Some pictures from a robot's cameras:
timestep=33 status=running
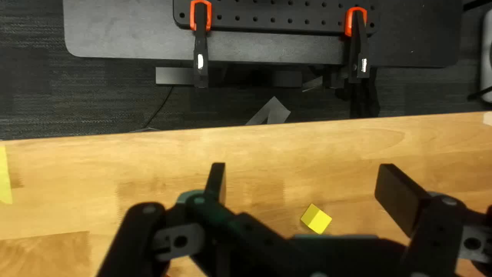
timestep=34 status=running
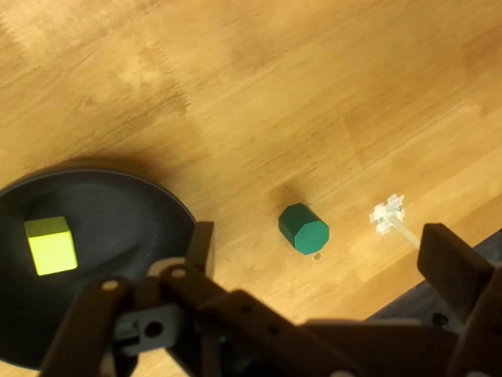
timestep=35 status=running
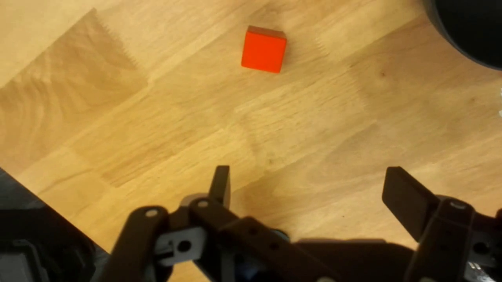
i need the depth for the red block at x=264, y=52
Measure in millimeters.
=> 233
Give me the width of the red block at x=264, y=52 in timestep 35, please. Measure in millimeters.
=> 34
